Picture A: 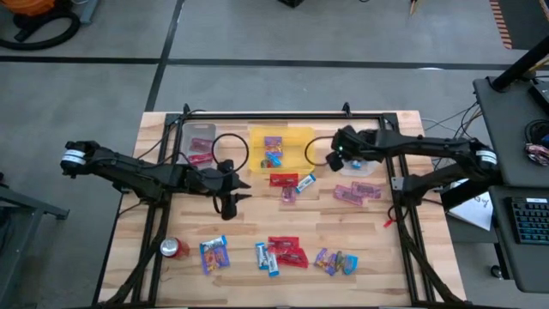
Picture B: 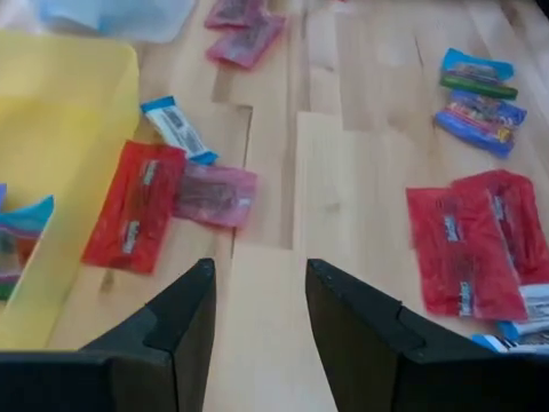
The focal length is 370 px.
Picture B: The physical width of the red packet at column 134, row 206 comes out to 0.053 metres.
